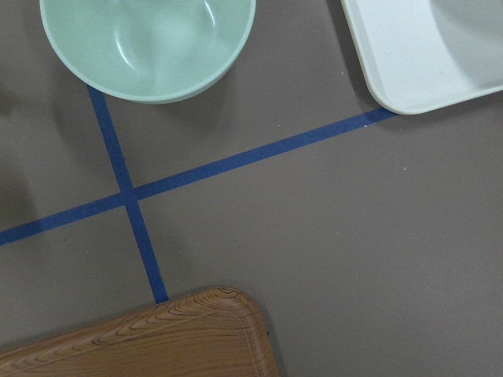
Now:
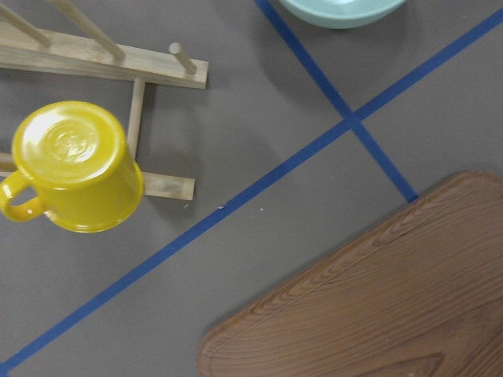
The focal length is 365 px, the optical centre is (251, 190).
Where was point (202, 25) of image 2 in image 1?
[5, 40]
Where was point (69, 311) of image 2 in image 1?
out of view
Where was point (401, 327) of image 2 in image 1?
out of view
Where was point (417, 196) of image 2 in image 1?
[166, 299]
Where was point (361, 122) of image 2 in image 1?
[138, 201]
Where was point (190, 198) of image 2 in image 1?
out of view
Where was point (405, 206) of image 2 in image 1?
[148, 307]
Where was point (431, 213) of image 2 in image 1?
[165, 325]
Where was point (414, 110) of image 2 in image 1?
[195, 207]
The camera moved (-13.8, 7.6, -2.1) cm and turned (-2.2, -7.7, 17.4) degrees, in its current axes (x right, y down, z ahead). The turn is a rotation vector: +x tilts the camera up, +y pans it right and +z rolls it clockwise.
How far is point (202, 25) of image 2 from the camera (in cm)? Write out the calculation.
Match in image 1: (5, 40)
Lens distortion: small
Without the rotation = (5, 40) rotated by (2.2, 7.7, -17.4) degrees = (36, 105)
Parallax in x = 36 - 202 = -166 px
Pixels from centre = 36 - 251 = -215 px
Depth = (focal length · move right - pixels from centre · move ahead) / parallax = (365 · (-13.8) - (-215) · (-2.1)) / (-166) = (-5037 - 451.5) / (-166) = -5488.5 / (-166) = 33.1 cm
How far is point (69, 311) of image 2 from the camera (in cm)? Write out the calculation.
Match in image 1: out of view, so can't triangulate
Estimated depth ≈ 33.5 cm
